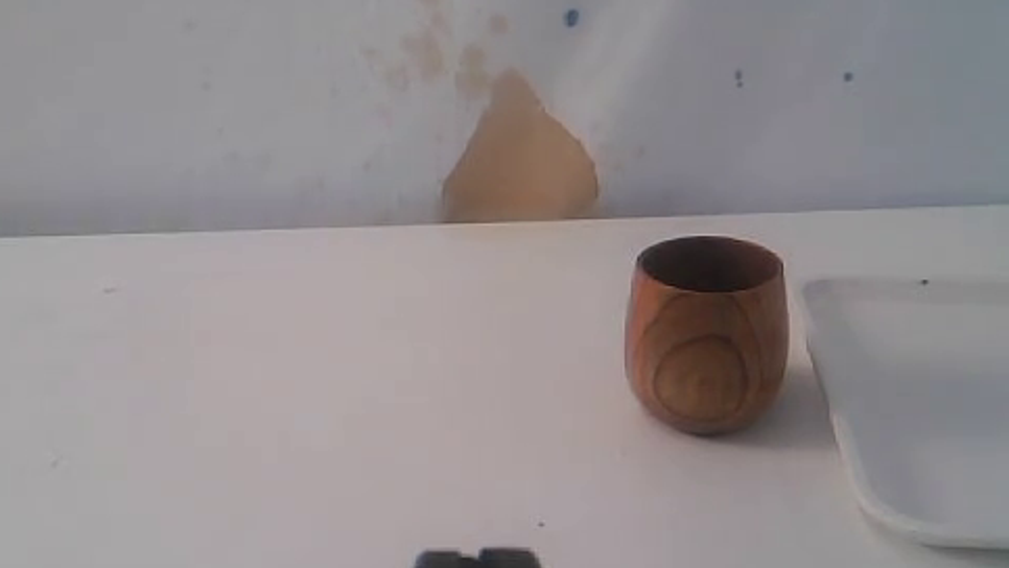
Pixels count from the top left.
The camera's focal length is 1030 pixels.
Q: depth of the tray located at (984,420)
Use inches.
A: Roughly 18.8 in
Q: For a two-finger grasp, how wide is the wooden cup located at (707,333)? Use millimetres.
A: Roughly 73 mm
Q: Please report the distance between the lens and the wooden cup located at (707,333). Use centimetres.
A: Roughly 45.3 cm
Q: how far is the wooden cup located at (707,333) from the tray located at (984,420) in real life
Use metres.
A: Roughly 0.141 m
